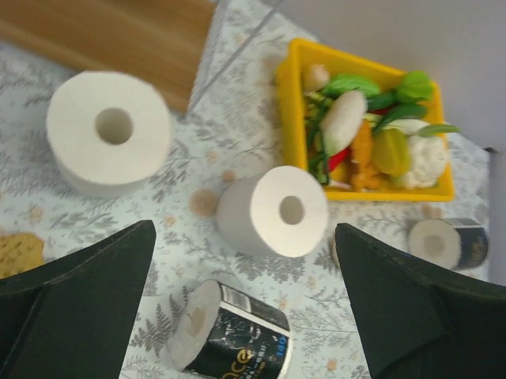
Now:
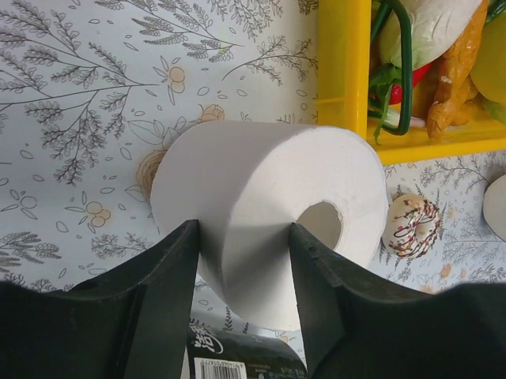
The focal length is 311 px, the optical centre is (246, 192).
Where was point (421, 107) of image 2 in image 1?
[346, 178]
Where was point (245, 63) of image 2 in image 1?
[245, 151]
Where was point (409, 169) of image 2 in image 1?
[347, 216]
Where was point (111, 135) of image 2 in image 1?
[180, 180]
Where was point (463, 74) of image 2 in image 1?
[365, 159]
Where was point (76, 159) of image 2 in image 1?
[162, 190]
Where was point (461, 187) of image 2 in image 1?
[388, 232]
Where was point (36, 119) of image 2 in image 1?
hidden
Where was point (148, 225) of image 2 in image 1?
[193, 229]
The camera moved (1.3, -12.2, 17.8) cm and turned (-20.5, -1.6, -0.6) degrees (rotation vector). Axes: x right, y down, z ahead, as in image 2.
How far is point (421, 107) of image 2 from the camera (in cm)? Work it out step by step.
Match in image 1: (346, 178)
Lens distortion: small
Without the rotation = (346, 178) rotated by (20.5, 1.6, 0.6) degrees = (366, 60)
Parallax in x = 366 − 421 = -55 px
Pixels from centre = 366 − 246 = 120 px
Depth = (focal length × move right − pixels from centre × move ahead) ÷ parallax = (311 × 1.3 − 120 × 17.8) ÷ (-55) = (404.3 − 2136) ÷ (-55) = -1731.7 ÷ (-55) = 31.5 cm
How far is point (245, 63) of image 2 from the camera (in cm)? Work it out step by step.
Match in image 1: (245, 151)
Lens distortion: small
Without the rotation = (245, 151) rotated by (20.5, 1.6, 0.6) degrees = (255, 27)
Parallax in y = 27 − 63 = -36 px
Pixels from centre = 27 − 192 = -165 px
Depth = (focal length × move down − pixels from centre × move ahead) ÷ parallax = (311 × (-12.2) − (-165) × 17.8) ÷ (-36) = (-3794.2 − (-2937)) ÷ (-36) = -857.2 ÷ (-36) = 23.8 cm
